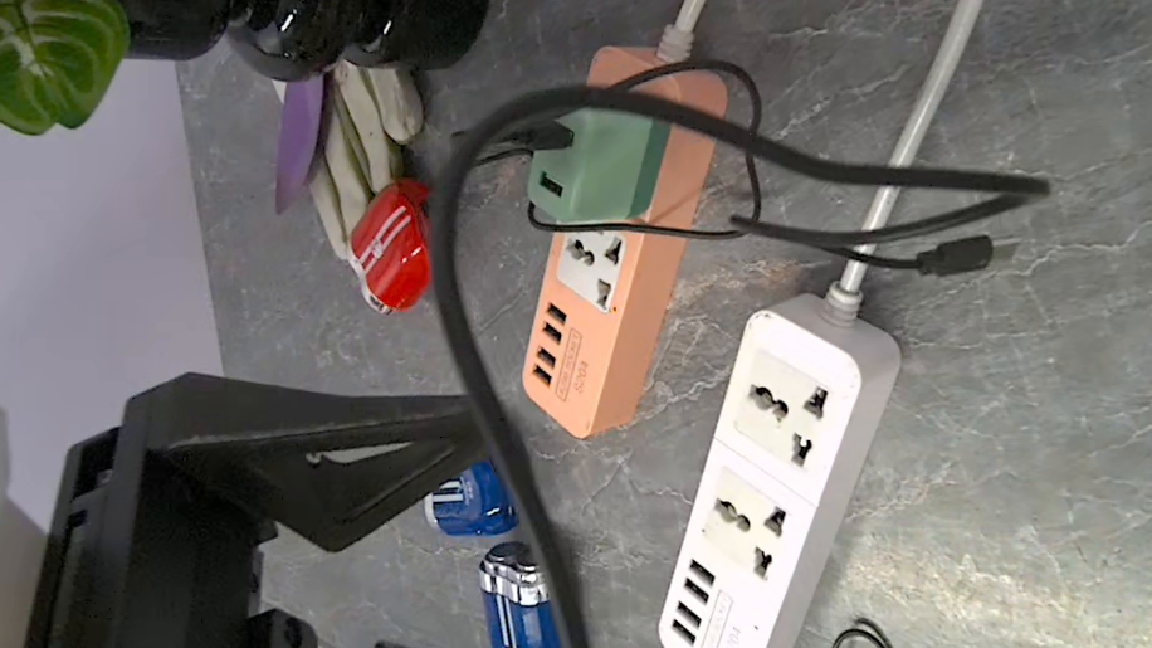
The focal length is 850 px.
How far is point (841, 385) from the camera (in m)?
0.29
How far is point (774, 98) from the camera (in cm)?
32.4
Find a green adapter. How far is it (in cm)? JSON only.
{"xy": [598, 165], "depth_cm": 30.2}
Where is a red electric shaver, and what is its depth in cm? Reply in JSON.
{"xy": [398, 244], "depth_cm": 46.3}
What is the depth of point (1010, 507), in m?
0.29
